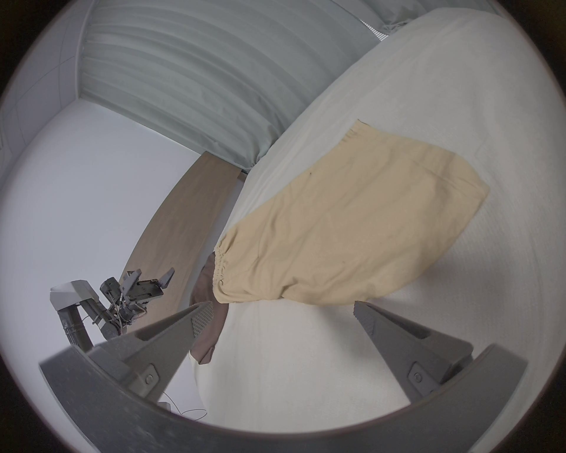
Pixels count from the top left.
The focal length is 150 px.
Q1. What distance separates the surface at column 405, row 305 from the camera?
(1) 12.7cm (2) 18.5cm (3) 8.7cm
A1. 3

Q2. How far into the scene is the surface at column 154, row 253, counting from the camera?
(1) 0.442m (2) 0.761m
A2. 2

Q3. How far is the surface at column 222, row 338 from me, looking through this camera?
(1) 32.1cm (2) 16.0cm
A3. 1

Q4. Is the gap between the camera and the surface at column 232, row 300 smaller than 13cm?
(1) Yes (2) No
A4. 2

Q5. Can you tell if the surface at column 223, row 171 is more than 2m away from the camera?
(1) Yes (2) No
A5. 2

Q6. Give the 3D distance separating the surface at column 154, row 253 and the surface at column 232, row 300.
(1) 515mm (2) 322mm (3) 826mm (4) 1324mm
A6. 3

